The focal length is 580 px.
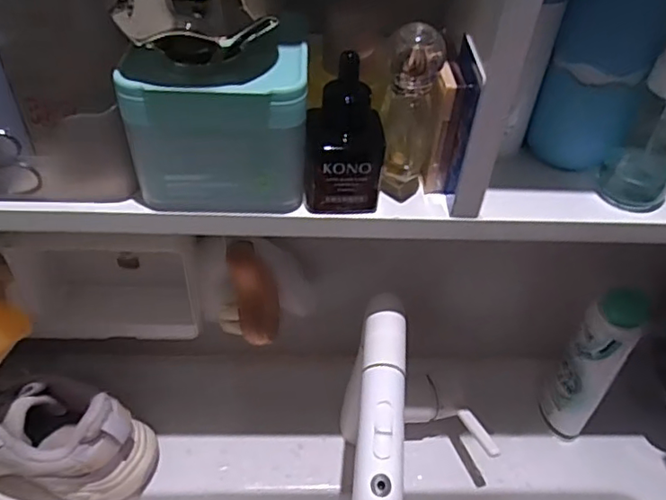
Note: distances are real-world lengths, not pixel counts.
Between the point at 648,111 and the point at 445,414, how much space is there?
0.307 metres

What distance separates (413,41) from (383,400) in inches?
8.02

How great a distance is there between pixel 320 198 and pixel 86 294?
0.286m

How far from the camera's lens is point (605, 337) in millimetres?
470

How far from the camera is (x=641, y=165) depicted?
353mm

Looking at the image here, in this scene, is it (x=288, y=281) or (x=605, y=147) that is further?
(x=288, y=281)

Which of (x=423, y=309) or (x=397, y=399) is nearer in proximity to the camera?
(x=397, y=399)

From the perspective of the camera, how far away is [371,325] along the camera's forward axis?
0.396 metres

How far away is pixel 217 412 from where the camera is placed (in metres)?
0.593

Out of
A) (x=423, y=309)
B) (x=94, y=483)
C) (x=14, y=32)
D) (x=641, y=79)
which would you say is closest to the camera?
(x=14, y=32)

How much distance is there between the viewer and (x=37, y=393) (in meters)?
0.469

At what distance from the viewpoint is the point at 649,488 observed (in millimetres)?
531

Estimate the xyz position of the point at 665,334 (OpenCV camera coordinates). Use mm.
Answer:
(305, 77, 535)

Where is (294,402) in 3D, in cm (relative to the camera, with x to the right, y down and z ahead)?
(-4.0, 15.6, 59.6)

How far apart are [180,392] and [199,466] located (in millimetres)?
82

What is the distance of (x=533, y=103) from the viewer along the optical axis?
1.187 ft

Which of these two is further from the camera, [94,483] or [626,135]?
[94,483]

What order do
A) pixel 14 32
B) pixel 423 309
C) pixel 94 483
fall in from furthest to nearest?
pixel 423 309 → pixel 94 483 → pixel 14 32

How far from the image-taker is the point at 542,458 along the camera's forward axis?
0.555 meters

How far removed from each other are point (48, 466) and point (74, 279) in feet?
0.494

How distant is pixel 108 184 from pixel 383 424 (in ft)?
0.682

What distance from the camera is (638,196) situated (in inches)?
13.51

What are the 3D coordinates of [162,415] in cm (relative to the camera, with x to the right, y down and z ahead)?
(-17.1, 16.5, 58.6)
